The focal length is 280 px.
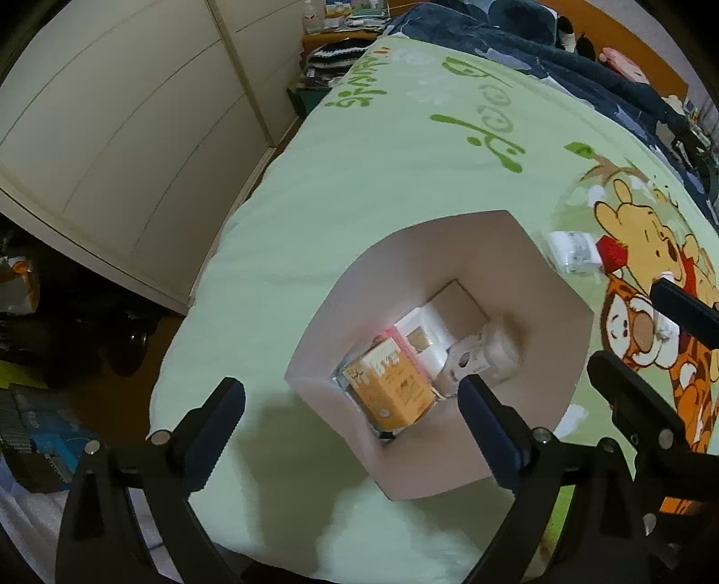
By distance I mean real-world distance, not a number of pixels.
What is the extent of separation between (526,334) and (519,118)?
1.673ft

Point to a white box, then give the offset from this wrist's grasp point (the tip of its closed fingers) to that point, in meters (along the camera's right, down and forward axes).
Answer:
[431, 332], offset (0.090, 0.001, 0.174)

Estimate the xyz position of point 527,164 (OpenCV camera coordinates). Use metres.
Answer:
(0.312, -0.244, 0.377)

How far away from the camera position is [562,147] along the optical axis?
387 millimetres

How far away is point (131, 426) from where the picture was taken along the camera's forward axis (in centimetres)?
86.9

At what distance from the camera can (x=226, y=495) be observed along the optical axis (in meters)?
0.265

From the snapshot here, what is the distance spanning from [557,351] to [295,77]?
152.4 centimetres

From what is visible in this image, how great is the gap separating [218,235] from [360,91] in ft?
2.839

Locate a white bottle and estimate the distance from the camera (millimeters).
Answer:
[490, 355], 229 millimeters

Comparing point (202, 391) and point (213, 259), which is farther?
point (213, 259)

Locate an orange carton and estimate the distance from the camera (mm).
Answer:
(395, 391), 238 mm

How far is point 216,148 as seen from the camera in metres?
0.854

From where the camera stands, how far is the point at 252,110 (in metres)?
0.924

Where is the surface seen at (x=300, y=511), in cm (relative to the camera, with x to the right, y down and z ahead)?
(-6.2, 25.1, 25.6)

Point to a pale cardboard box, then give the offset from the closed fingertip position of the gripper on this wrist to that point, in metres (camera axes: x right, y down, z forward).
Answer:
[454,242], offset (0.079, -0.080, 0.071)

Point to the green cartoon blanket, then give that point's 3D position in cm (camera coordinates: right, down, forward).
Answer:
(359,188), at (1.0, -16.1, 37.5)

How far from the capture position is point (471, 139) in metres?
0.397

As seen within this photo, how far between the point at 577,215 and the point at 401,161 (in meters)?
0.321

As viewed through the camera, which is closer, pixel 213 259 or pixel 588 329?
pixel 588 329

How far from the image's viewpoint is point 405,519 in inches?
9.66

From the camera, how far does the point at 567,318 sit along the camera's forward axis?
15.5 cm

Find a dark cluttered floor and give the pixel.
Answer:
[67,337]

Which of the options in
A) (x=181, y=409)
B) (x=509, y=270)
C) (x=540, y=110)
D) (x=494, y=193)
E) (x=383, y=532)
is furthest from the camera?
(x=540, y=110)
